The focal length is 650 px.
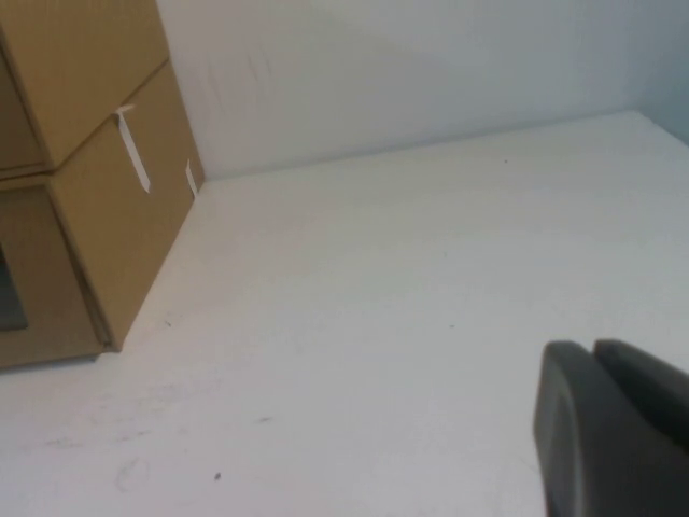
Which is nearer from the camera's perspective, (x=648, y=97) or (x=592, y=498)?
(x=592, y=498)

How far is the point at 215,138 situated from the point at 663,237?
497 millimetres

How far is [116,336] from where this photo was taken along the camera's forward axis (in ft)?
1.617

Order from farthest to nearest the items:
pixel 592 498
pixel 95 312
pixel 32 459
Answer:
1. pixel 95 312
2. pixel 32 459
3. pixel 592 498

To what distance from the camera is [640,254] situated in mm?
492

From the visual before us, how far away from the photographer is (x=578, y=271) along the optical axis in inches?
19.15

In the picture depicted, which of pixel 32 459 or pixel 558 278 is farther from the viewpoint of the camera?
pixel 558 278

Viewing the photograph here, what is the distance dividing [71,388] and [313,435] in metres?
0.197

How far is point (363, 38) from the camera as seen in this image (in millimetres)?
723

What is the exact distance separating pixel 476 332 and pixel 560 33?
1.455ft

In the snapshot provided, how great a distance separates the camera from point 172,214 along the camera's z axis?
0.660 m

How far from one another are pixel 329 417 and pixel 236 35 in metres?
0.484

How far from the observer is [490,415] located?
1.219ft

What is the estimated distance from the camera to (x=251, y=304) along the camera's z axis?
528 mm

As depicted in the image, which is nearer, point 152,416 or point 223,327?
point 152,416

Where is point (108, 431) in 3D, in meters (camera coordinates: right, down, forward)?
(-0.146, 0.106, 0.419)

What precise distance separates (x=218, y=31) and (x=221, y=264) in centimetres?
27.9

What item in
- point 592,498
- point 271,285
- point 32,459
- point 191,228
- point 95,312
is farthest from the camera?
point 191,228

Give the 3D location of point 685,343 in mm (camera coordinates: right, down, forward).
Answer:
(211, 47, 397)

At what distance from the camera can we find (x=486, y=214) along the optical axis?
595mm

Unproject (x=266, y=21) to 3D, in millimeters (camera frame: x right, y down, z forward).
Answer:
(-75, -266, 710)

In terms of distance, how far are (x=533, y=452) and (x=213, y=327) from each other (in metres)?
0.262

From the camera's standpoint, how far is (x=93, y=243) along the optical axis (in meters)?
0.470
